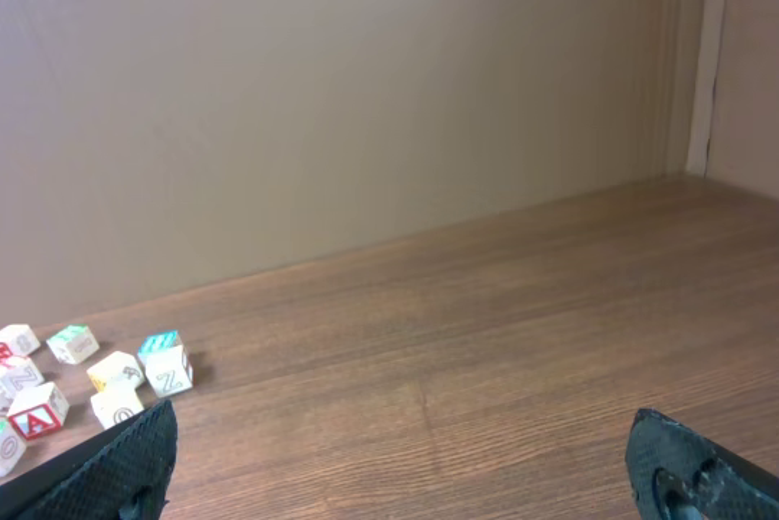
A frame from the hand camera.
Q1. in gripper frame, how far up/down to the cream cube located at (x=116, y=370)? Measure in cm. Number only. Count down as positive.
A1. 19.4

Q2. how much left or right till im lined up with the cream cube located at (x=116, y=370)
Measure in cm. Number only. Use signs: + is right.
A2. -25.9

